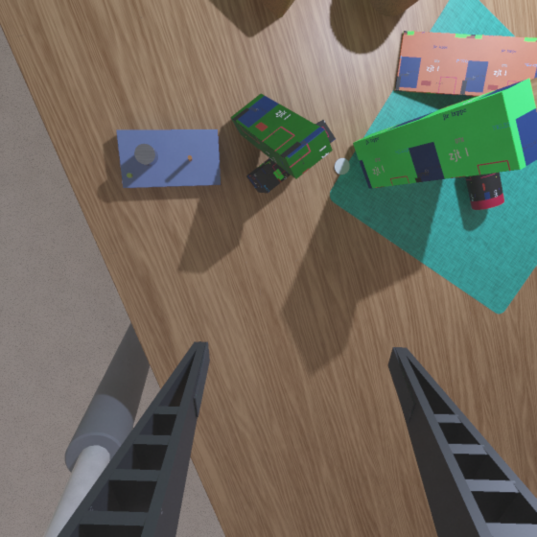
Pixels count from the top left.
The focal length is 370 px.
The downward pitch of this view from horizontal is 74 degrees.
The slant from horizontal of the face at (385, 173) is 79 degrees.
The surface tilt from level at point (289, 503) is 0 degrees.
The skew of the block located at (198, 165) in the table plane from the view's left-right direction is 2 degrees.
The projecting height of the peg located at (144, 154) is 3.6 centimetres.
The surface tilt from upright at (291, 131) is 32 degrees.
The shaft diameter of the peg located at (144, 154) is 2.6 centimetres.
